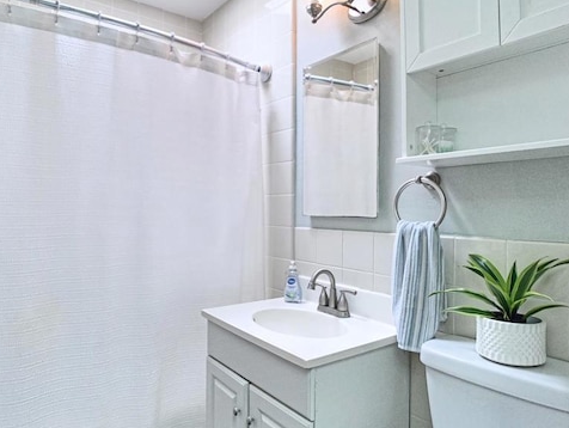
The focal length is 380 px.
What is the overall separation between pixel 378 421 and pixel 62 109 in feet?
5.20

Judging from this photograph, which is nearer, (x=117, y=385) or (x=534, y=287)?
(x=534, y=287)

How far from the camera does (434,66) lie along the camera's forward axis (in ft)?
3.84

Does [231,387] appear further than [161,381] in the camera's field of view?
No

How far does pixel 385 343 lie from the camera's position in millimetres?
1248

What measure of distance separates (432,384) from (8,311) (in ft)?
4.68

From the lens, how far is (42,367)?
54.0 inches

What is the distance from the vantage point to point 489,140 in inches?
46.8

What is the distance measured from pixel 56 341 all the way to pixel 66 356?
0.07 metres

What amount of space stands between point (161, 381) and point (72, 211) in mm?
839

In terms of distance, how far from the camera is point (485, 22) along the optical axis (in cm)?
105

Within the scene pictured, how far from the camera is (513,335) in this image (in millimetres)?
959

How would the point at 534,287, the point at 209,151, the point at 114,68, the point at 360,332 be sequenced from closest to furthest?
1. the point at 534,287
2. the point at 360,332
3. the point at 114,68
4. the point at 209,151

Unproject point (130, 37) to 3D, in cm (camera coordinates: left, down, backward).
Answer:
(66, -75, -162)

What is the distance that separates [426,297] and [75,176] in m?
1.34

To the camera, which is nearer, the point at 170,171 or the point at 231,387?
the point at 231,387

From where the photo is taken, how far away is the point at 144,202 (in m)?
1.63

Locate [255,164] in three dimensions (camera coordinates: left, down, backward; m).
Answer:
(0.16, -0.26, -2.02)

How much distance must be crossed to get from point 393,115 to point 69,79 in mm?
1253

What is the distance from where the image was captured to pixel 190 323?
176 cm

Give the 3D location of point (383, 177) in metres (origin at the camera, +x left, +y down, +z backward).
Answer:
(-0.37, -0.14, -1.51)

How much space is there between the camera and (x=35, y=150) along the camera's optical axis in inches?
54.4

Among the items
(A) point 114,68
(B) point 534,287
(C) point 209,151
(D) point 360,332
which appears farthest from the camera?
(C) point 209,151
